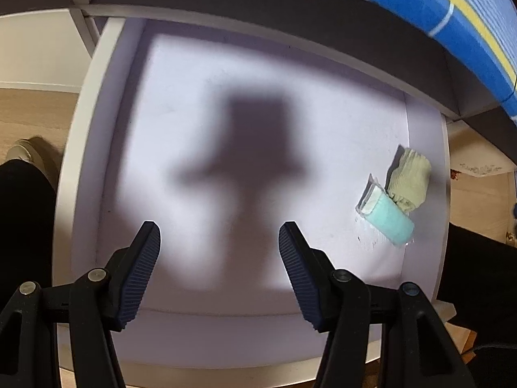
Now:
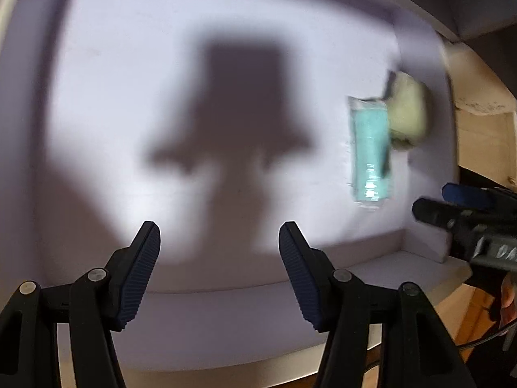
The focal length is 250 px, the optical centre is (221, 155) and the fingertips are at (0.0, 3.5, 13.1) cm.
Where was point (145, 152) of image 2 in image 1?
[178, 175]
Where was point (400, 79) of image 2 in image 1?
[406, 153]
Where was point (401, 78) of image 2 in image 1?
[406, 152]
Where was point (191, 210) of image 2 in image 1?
[217, 238]
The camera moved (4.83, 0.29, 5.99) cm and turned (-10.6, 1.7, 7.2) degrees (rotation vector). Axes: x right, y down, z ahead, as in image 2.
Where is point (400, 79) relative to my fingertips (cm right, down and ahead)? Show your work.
In image 1: (406, 153)
Lens distortion: too large to triangulate
Depth ≈ 22.9 cm
Right of the camera ≈ 21.1 cm
Down from the camera ≈ -9.0 cm
From the fingertips = (right, down, depth) − fingertips = (21.1, -9.0, 22.9) − (0.0, 3.5, 13.1) = (21.1, -12.5, 9.8) cm
Would closing now pinch that exact spot? no
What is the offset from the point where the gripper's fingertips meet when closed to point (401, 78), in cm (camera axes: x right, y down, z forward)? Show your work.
In image 1: (406, 152)
Lens distortion: too large to triangulate
Depth ≈ 22.8 cm
Right of the camera ≈ 21.2 cm
Down from the camera ≈ -9.2 cm
From the fingertips = (right, down, depth) − fingertips = (21.2, -9.2, 22.8) − (0.0, 3.5, 13.1) = (21.2, -12.7, 9.7) cm
Would closing now pinch that exact spot? no
